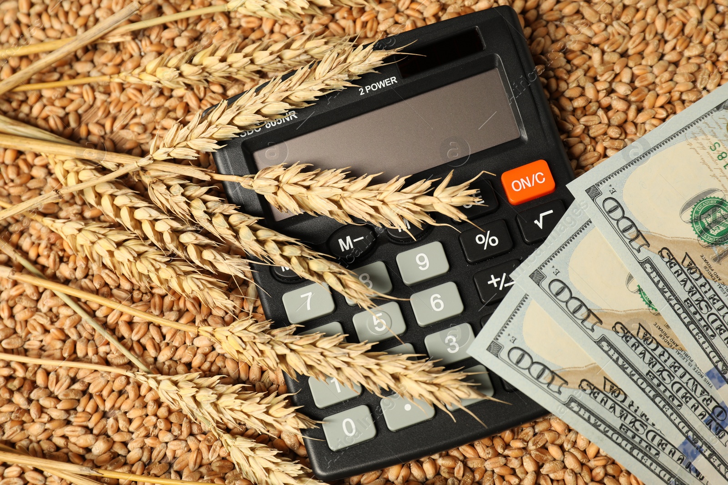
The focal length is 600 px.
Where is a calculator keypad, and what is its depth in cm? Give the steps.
Pixel: (422, 305)
Edge pixels: (319, 418), (555, 200)
Apparent size = √((555 - 319)² + (418 - 200)²) = 321 px
Real size ≈ 10.3 cm
Distance = focal length · real size / apparent size = 600 · 10.3 / 321 = 19.3 cm
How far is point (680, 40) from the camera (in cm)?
21.2
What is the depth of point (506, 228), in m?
0.19
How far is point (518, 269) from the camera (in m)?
0.19
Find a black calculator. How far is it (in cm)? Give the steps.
Pixel: (436, 265)
Edge pixels: (363, 472), (469, 14)
Apparent size = √((469 - 363)² + (472 - 14)²) = 470 px
Real size ≈ 15.3 cm
Distance = focal length · real size / apparent size = 600 · 15.3 / 470 = 19.5 cm
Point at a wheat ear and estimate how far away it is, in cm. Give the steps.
Pixel: (214, 64)
Edge pixels: (16, 90), (351, 43)
Apparent size = √((351 - 16)² + (90 - 43)²) = 338 px
Real size ≈ 11.9 cm
Distance = focal length · real size / apparent size = 600 · 11.9 / 338 = 21.1 cm
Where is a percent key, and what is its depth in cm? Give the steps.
Pixel: (486, 241)
Edge pixels: (462, 249), (509, 233)
Apparent size = √((509 - 462)² + (249 - 233)²) = 50 px
Real size ≈ 1.6 cm
Distance = focal length · real size / apparent size = 600 · 1.6 / 50 = 19.2 cm
